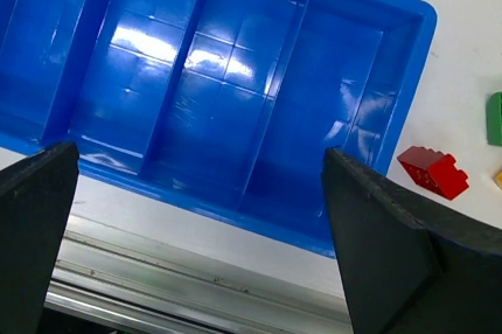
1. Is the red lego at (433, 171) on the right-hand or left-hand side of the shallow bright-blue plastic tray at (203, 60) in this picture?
right
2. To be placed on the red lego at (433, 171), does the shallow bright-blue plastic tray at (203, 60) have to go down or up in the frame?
down
